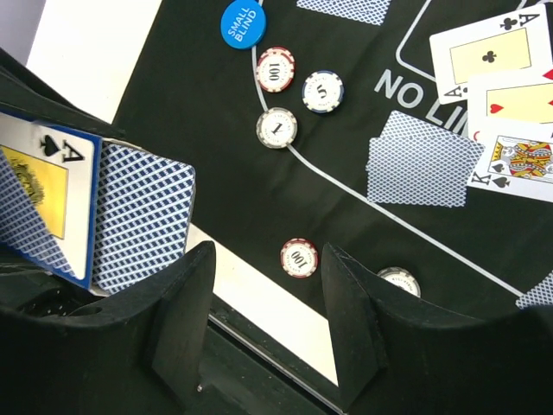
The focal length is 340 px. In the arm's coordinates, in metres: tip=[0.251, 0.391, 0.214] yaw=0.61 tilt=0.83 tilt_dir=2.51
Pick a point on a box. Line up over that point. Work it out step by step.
Box: pixel (43, 199)
Going straight down, the gripper lands at: (337, 206)
Offset right in the picture ≈ -0.090 m
Offset up in the picture ≈ 0.021 m
Picture right, in the arm's axes = (cos(yaw), sin(yaw)) = (cos(0.61), sin(0.61)) = (0.820, 0.573)
Picture up, in the arm's axes = (-sin(yaw), cos(yaw)) = (-0.573, 0.820)
Move = offset right * picture right + offset up * picture up = -0.090 * (0.820, 0.573) + 0.021 * (-0.573, 0.820) = (-0.086, -0.034) m
Target = tip + move = (0.251, 0.391) + (-0.086, -0.034) = (0.165, 0.357) m
Length of the move = sqrt((-0.086)^2 + (-0.034)^2) = 0.092 m
Lined up before moving (within 0.02 m)? 0.092 >= 0.02, so no
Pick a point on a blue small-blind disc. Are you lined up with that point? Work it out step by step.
Blue small-blind disc: pixel (243, 22)
Going straight down, the gripper lands at: (337, 206)
Offset right in the picture ≈ -0.100 m
Offset up in the picture ≈ 0.188 m
Picture right, in the arm's axes = (cos(yaw), sin(yaw)) = (cos(0.61), sin(0.61)) = (0.820, 0.573)
Picture up, in the arm's axes = (-sin(yaw), cos(yaw)) = (-0.573, 0.820)
Move = offset right * picture right + offset up * picture up = -0.100 * (0.820, 0.573) + 0.188 * (-0.573, 0.820) = (-0.190, 0.097) m
Target = tip + move = (0.251, 0.391) + (-0.190, 0.097) = (0.061, 0.488) m
Length of the move = sqrt((-0.190)^2 + 0.097^2) = 0.213 m
Lined up (within 0.02 m)? 0.213 >= 0.02, so no
